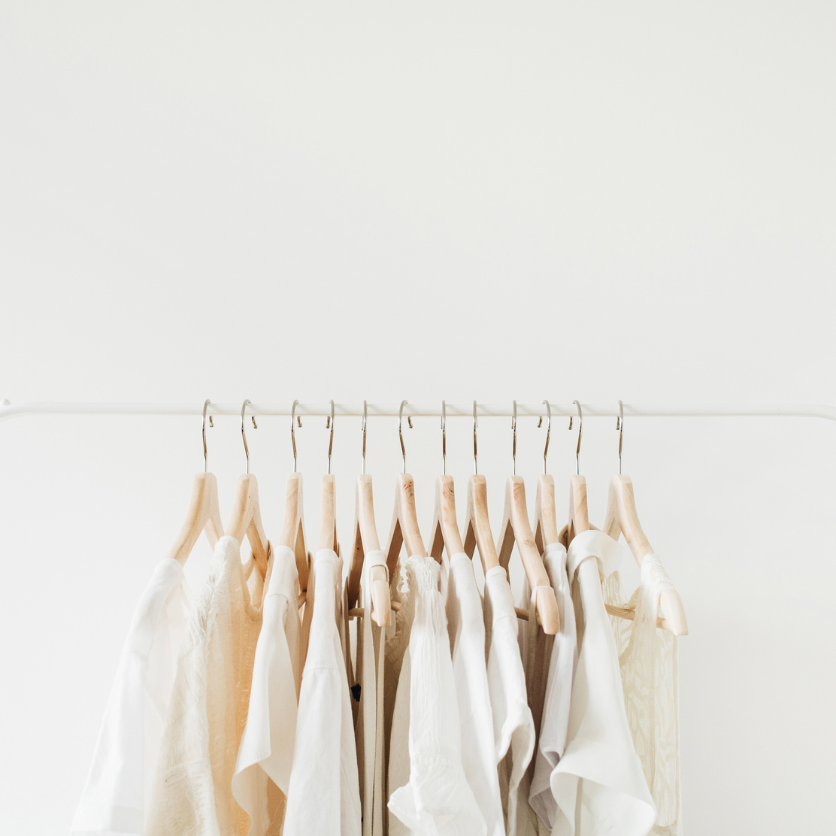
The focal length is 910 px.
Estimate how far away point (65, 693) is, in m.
1.23
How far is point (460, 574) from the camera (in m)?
0.84
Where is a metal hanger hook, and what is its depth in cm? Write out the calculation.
Position in the image: (513, 441)
Opposite edges: (513, 475), (515, 401)
Size in pixels = sqrt((515 - 513)^2 + (475 - 401)^2) = 74 px
Physical size: about 7.5 cm
Depth = focal length * physical size / size in pixels = 910 * 7.5 / 74 = 92.2 cm
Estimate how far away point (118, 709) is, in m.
0.75
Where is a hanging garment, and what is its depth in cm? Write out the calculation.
Position in the image: (556, 688)
Opposite edges: (546, 823), (564, 547)
Size in pixels = sqrt((564 - 546)^2 + (823 - 547)^2) = 277 px
Physical size: about 25.5 cm
Depth = focal length * physical size / size in pixels = 910 * 25.5 / 277 = 83.8 cm
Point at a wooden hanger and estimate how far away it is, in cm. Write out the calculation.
Position in the image: (637, 536)
Opposite edges: (619, 402), (676, 634)
Size in pixels = sqrt((676 - 619)^2 + (634 - 402)^2) = 239 px
Physical size: about 24.1 cm
Depth = focal length * physical size / size in pixels = 910 * 24.1 / 239 = 91.8 cm
